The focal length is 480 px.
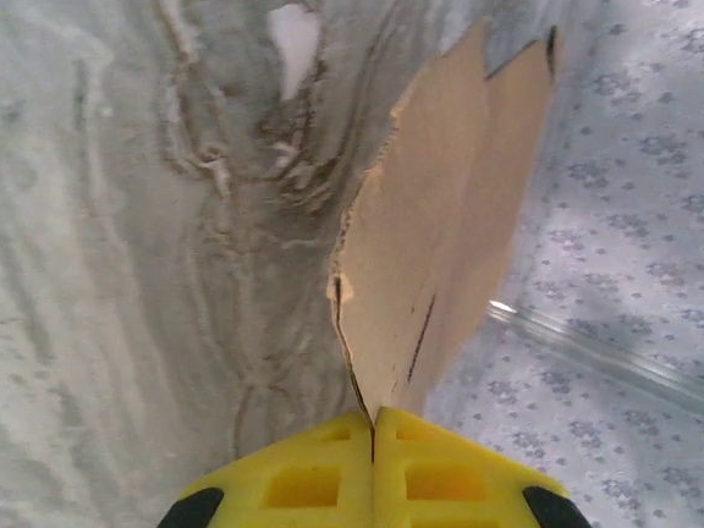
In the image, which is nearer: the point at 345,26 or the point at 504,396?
the point at 345,26

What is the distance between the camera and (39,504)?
4.09 inches

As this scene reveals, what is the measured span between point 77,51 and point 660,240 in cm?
66.8

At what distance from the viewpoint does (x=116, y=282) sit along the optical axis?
9.9cm

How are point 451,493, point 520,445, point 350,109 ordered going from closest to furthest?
point 451,493 → point 350,109 → point 520,445

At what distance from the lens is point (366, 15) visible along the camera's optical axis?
13.6 centimetres

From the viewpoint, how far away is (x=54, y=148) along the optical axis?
0.079 m

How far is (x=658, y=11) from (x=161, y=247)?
20.25 inches

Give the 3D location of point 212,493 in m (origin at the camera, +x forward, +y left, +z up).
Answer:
(0.063, 0.018, -0.030)

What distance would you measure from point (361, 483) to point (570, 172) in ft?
2.012

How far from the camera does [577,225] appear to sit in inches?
25.29

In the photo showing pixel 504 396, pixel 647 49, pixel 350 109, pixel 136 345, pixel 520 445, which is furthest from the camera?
pixel 504 396

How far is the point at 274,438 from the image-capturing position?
18.9cm

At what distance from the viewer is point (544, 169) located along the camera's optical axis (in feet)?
1.637

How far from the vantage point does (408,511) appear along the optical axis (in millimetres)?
58

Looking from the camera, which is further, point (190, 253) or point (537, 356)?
point (537, 356)

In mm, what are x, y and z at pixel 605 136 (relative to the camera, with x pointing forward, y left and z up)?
(537, -290, 146)

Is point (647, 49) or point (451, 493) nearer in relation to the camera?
point (451, 493)

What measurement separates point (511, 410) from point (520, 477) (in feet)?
2.431

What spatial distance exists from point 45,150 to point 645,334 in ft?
2.640

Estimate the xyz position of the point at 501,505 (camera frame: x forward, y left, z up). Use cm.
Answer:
(5.8, -1.8, -2.9)

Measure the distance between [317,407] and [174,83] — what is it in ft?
0.513

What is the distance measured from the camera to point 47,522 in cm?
10.8
